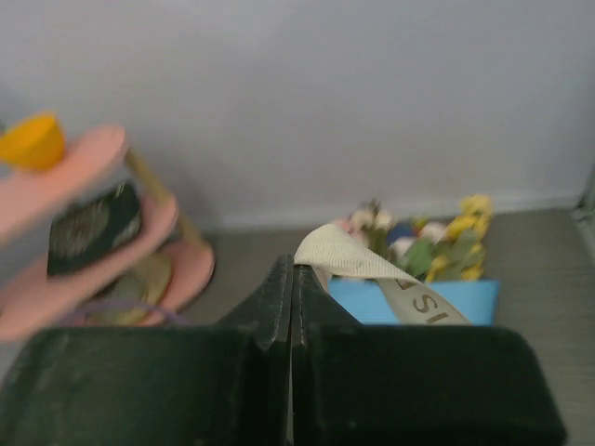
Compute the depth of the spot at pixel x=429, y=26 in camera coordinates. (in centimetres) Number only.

52.9

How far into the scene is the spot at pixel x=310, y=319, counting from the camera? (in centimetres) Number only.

8.3

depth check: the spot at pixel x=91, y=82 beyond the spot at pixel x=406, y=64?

Yes.

